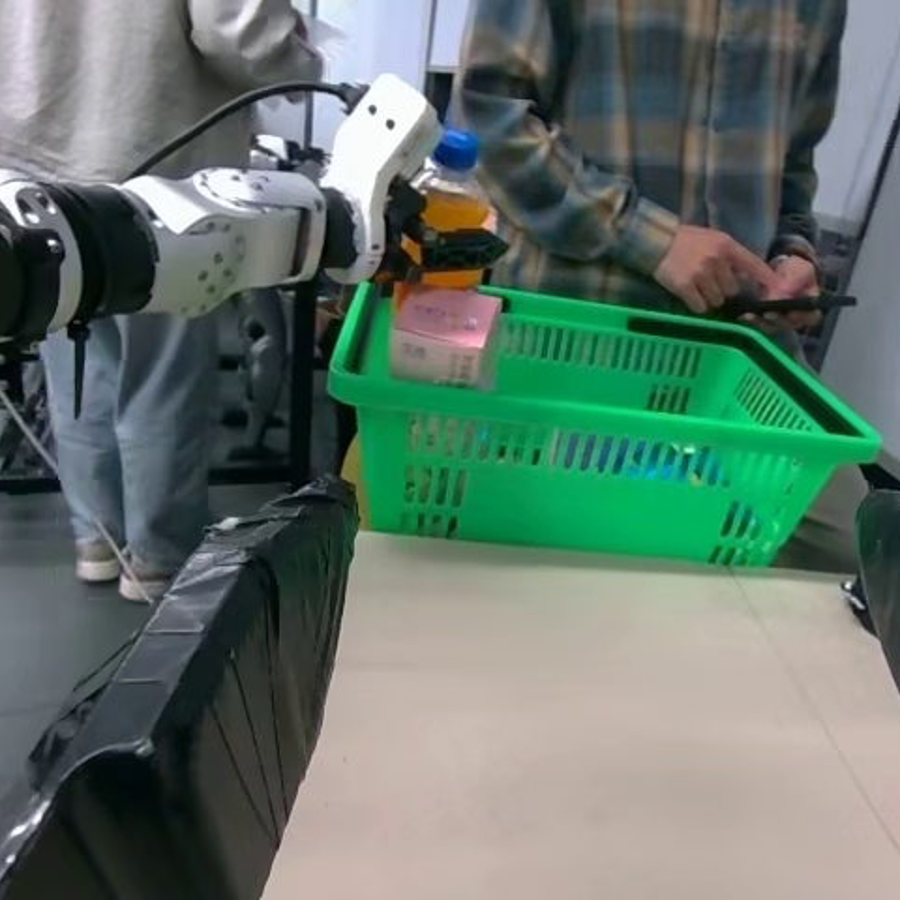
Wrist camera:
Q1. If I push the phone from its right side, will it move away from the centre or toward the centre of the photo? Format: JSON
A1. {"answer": "toward the centre"}

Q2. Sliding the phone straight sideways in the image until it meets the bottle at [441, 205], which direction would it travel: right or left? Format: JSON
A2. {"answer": "left"}

